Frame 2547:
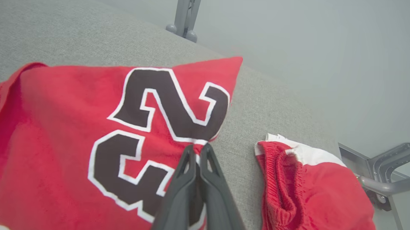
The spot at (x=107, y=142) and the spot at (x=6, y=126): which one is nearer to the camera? That would be the spot at (x=107, y=142).
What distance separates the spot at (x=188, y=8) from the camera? Roughly 62.9 centimeters.
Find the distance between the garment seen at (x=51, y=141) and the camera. It's roughly 12.9 centimeters from the lens.
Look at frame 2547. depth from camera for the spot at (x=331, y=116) Close to 75.1 centimeters.
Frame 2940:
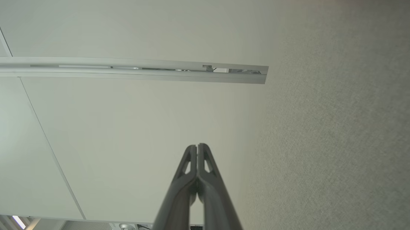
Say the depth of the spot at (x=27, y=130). I'd say 85.5 centimeters.
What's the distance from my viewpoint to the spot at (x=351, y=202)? That's 16.4 centimeters.
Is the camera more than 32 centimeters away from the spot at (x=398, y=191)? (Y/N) N
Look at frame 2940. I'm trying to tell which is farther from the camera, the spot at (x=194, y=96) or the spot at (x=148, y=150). Probably the spot at (x=148, y=150).
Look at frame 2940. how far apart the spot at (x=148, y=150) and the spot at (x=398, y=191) 90.7 centimeters
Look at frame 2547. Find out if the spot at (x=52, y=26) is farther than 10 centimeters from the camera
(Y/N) Y
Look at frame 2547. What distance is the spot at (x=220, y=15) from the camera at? It's roughly 62.5 centimeters from the lens.
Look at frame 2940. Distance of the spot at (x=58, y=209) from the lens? About 110.6 centimeters from the camera.
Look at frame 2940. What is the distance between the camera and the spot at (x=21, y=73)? The camera is 74.8 centimeters from the spot at (x=21, y=73).
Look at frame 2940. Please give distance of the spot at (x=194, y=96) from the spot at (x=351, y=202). Just about 67.1 centimeters.
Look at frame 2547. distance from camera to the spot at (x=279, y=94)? Around 37.1 centimeters.
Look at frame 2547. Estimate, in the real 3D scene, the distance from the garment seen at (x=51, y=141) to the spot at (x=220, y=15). Looks like 62.3 centimeters.
